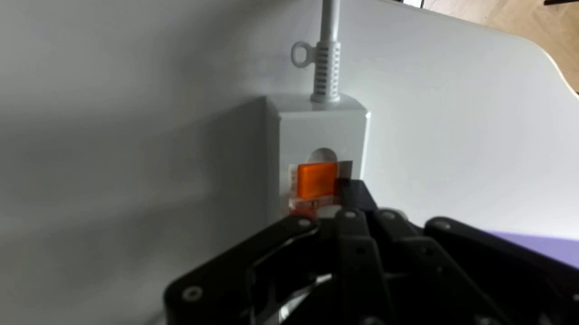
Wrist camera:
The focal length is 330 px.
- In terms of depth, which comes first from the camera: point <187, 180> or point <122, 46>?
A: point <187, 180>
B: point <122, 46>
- B: point <122, 46>
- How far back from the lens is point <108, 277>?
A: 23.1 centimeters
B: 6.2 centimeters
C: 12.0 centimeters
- A: 23.1 centimeters
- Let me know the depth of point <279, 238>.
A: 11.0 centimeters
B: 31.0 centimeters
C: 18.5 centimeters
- A: 11.0 centimeters
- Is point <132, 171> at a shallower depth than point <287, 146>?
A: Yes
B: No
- B: No
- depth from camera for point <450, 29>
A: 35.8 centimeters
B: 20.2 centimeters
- B: 20.2 centimeters
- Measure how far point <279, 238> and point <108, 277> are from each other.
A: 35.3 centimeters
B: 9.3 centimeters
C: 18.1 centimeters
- C: 18.1 centimeters
